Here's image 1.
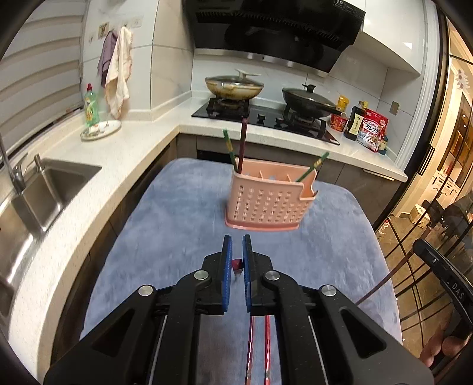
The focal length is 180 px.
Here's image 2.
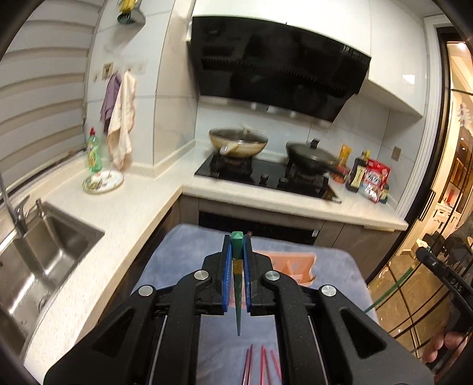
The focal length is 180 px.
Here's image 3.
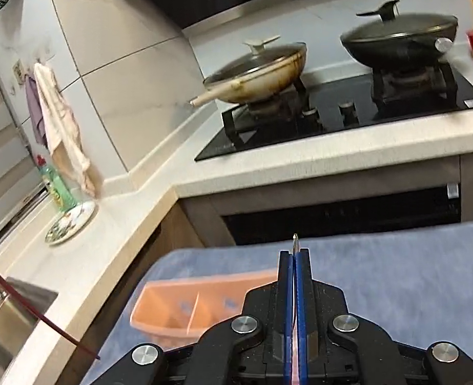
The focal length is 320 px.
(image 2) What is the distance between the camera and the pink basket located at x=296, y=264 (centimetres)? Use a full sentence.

Seen from the camera, the pink basket located at x=296, y=264 lies at a depth of 38.8 cm.

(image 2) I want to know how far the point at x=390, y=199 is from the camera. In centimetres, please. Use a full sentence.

Along the camera's viewing axis, the point at x=390, y=199 is 93.9 cm out.

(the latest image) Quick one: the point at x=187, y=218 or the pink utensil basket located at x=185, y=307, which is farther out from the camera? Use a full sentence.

In terms of distance to the camera, between the pink utensil basket located at x=185, y=307 and the point at x=187, y=218 the larger belongs to the point at x=187, y=218.

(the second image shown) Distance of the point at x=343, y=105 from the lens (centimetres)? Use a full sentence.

The camera depth at the point at x=343, y=105 is 86.8 cm.

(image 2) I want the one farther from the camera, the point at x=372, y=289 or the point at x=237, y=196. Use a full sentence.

Comparing how far the point at x=372, y=289 and the point at x=237, y=196 are from the camera, the farther is the point at x=372, y=289.

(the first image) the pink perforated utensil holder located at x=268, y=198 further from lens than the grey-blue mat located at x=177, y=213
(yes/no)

no

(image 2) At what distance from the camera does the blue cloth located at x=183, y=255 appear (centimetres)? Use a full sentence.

The camera depth at the blue cloth located at x=183, y=255 is 49.3 cm.

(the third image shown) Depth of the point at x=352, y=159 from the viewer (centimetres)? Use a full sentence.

The estimated depth of the point at x=352, y=159 from the camera is 59.1 cm.

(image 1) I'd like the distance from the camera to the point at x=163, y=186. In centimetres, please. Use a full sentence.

The point at x=163, y=186 is at a depth of 48.0 cm.

